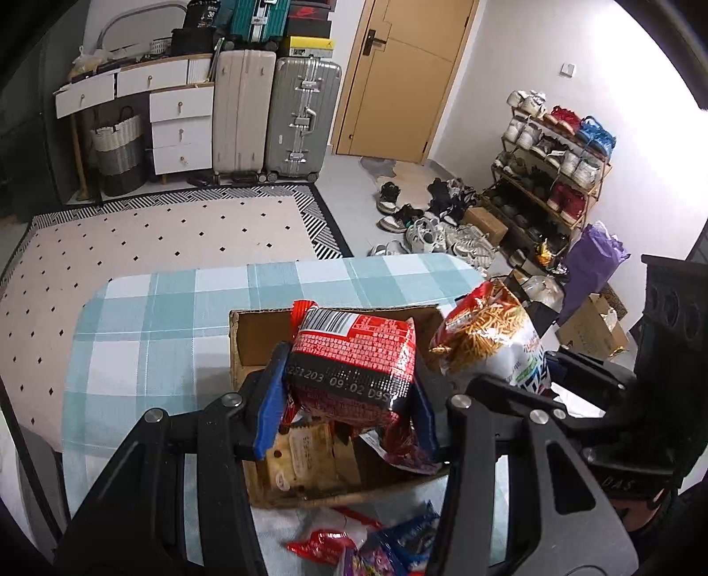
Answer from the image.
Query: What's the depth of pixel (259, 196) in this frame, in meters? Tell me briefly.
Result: Pixel (259, 196) appears at a camera distance of 1.337 meters.
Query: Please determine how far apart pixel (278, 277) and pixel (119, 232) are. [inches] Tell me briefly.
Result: Going straight from pixel (278, 277) to pixel (119, 232) covers 44.6 inches.
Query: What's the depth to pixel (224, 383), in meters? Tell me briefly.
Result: From the viewpoint of this photo, pixel (224, 383) is 0.258 meters away.
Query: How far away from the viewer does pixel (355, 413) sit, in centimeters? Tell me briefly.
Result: The z-distance from the camera to pixel (355, 413) is 9.3 centimeters.
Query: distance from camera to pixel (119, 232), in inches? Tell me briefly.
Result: From the viewpoint of this photo, pixel (119, 232) is 36.7 inches away.
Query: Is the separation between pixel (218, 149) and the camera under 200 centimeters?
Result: yes
